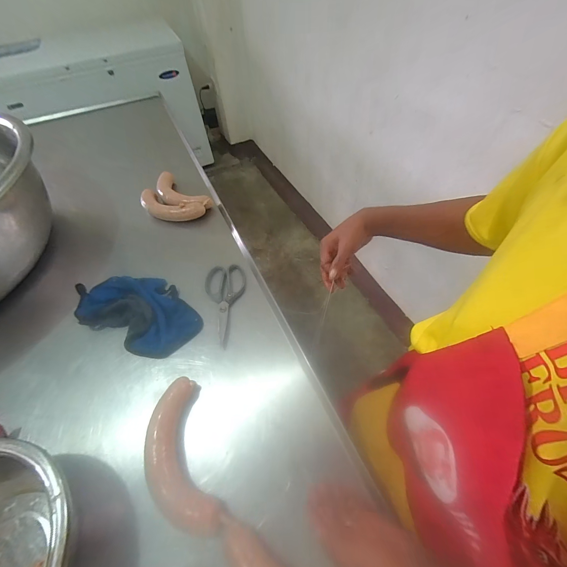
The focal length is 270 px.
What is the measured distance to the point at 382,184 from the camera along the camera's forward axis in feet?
3.86

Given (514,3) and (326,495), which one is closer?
(326,495)

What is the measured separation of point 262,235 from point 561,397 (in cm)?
179.3

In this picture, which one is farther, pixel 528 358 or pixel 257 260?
pixel 257 260

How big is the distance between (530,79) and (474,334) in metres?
0.70

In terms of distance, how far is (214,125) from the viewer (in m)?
2.47

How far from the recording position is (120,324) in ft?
1.86

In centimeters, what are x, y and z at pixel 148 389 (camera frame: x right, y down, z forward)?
(-25.3, 19.9, 50.3)

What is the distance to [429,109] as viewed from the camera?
2.756ft

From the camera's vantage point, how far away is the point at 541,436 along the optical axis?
6.64 inches

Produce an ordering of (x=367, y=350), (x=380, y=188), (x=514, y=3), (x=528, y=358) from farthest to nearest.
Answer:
(x=367, y=350) → (x=380, y=188) → (x=514, y=3) → (x=528, y=358)

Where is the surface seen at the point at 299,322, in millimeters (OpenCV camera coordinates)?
(84, 211, 1439)

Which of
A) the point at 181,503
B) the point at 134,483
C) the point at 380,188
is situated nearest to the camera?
the point at 181,503

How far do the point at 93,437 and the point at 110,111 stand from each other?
141.9 cm

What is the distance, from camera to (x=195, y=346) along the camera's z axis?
1.780 feet

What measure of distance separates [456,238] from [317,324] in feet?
3.41

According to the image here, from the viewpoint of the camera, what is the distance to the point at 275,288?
5.119 feet

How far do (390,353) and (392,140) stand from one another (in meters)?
0.94

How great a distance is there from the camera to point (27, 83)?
1500mm

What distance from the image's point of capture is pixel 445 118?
30.22 inches

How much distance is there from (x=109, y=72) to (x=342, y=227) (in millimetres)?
1877

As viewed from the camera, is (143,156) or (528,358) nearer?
(528,358)

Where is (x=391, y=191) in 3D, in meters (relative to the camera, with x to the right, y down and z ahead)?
(0.461, -0.394, 1.142)
